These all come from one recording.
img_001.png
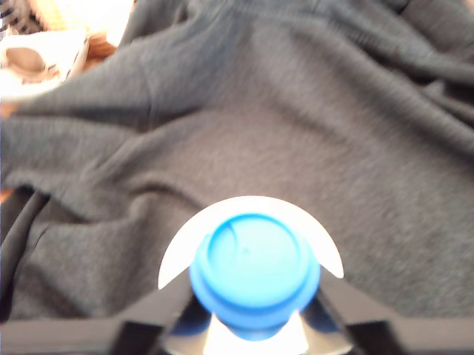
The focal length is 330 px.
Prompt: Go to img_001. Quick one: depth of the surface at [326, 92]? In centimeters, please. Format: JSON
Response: {"result_cm": 34.5}

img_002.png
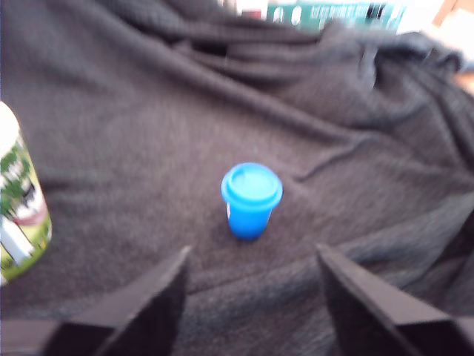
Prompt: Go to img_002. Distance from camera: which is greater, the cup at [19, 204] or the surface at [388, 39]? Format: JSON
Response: {"result": "surface at [388, 39]"}

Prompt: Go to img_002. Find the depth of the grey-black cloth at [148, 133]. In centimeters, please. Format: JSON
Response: {"result_cm": 30.3}

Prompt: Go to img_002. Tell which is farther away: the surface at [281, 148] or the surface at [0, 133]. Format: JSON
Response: {"result": "surface at [281, 148]"}

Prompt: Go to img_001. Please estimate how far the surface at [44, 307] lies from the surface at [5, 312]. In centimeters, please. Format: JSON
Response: {"result_cm": 2.9}

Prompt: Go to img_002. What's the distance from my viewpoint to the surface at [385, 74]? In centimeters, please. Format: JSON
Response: {"result_cm": 35.2}

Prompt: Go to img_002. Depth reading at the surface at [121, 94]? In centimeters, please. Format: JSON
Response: {"result_cm": 33.6}

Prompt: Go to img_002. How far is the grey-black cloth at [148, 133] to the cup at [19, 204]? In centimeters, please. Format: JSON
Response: {"result_cm": 13.8}

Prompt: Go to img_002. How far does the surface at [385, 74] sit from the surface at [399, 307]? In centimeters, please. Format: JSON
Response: {"result_cm": 32.4}

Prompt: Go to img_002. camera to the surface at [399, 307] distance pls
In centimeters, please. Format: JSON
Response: {"result_cm": 8.3}

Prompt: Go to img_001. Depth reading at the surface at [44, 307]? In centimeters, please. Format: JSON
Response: {"result_cm": 22.3}

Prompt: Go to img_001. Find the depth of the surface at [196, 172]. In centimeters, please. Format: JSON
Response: {"result_cm": 30.2}

